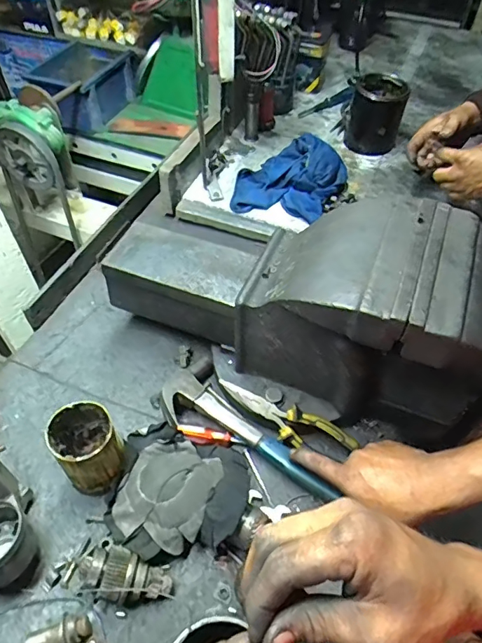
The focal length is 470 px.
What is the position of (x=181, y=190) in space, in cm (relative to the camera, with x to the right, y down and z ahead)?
(-12.0, -26.1, 93.0)

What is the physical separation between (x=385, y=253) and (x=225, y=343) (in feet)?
0.904

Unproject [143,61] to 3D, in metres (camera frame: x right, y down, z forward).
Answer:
(-0.259, -0.693, 1.243)

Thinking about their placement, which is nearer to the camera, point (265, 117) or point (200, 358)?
point (200, 358)

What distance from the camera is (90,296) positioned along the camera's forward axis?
823mm

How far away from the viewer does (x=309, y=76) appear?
3.906 feet

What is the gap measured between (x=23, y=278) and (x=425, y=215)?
70.2 cm

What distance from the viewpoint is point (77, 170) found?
4.411ft

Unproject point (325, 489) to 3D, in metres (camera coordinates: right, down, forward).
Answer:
(0.104, 0.208, 0.574)

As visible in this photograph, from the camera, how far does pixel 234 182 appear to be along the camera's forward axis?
3.188 feet

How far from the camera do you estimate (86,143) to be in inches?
50.71

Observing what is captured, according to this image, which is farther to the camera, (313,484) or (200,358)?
(200,358)

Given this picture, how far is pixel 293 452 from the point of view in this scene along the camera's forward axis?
1.922 ft

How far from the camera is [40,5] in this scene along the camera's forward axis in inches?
57.21

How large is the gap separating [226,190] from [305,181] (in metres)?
0.165

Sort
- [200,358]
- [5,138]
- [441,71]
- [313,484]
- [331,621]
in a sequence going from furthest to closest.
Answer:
1. [441,71]
2. [5,138]
3. [200,358]
4. [313,484]
5. [331,621]

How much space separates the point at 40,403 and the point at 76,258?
0.268m

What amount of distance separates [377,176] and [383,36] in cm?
78.4

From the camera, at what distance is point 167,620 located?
1.714 ft

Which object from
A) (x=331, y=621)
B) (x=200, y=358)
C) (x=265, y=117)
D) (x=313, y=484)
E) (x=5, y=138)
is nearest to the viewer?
(x=331, y=621)

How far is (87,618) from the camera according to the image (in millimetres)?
502

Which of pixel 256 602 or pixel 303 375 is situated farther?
pixel 303 375

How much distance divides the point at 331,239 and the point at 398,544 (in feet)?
1.228
